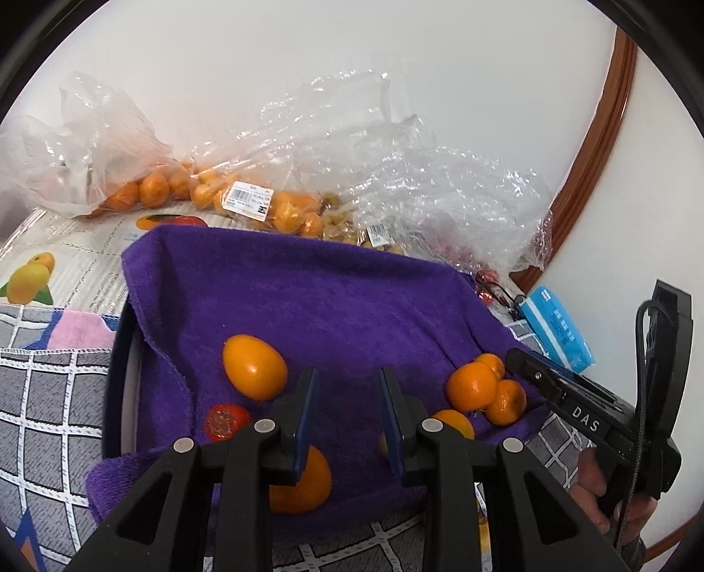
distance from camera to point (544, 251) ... 413 mm
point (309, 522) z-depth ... 80 mm
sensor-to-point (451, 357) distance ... 240 mm
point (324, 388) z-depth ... 167 mm
